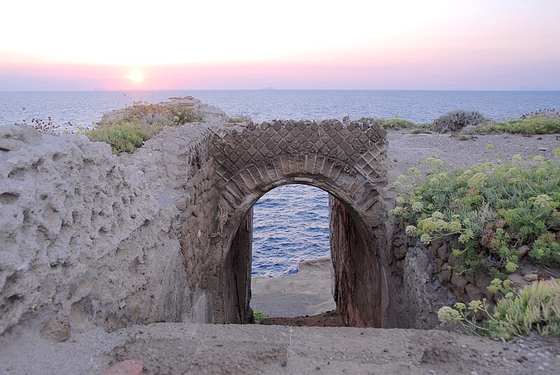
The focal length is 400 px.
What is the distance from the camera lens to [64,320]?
235 centimetres

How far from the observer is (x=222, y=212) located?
634 centimetres

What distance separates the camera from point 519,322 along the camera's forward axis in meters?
2.59

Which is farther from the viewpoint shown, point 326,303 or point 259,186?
point 326,303

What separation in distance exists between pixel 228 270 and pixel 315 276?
837 cm

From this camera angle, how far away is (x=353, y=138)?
243 inches

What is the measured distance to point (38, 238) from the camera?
7.32 ft

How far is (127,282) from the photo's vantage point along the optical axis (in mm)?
3074

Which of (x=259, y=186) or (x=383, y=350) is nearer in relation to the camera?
(x=383, y=350)

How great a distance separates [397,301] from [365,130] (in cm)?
256

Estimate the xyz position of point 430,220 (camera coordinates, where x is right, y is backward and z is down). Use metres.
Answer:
(1.43, -3.82, 0.31)

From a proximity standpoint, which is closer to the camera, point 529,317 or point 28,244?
point 28,244

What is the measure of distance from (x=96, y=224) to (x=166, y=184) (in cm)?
173

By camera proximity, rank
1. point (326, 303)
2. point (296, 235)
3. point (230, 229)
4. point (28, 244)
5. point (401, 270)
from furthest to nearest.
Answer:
point (296, 235), point (326, 303), point (230, 229), point (401, 270), point (28, 244)

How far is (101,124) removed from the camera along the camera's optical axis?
7254mm

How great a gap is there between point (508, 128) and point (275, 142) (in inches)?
271

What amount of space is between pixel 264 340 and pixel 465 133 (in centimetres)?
935

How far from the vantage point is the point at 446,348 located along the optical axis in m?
2.49

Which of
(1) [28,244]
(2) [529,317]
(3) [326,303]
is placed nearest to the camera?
(1) [28,244]

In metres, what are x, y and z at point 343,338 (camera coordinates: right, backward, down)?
(0.44, -2.77, 1.04)

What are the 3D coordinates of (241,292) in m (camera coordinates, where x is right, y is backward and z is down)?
(-0.81, -8.56, 2.24)

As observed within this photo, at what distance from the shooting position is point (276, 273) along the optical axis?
15945 mm

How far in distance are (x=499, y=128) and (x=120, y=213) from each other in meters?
9.82
